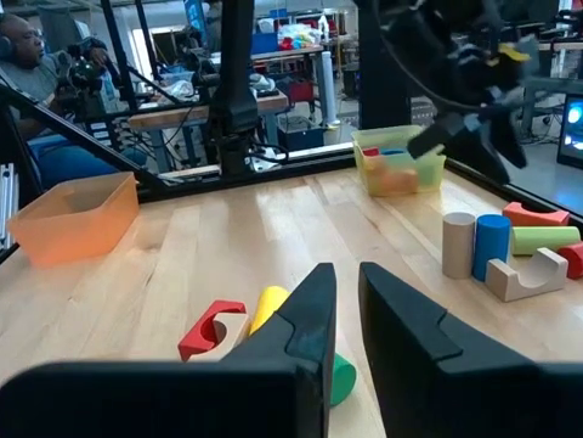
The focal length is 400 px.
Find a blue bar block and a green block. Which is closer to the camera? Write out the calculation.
Blue bar block: at (493, 224), depth ≈ 36.6 cm
Green block: at (345, 372), depth ≈ 27.1 cm
Depths: 27.1 < 36.6
Closer: green block
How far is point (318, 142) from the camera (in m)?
2.391
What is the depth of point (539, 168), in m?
2.971
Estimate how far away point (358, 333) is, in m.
0.341
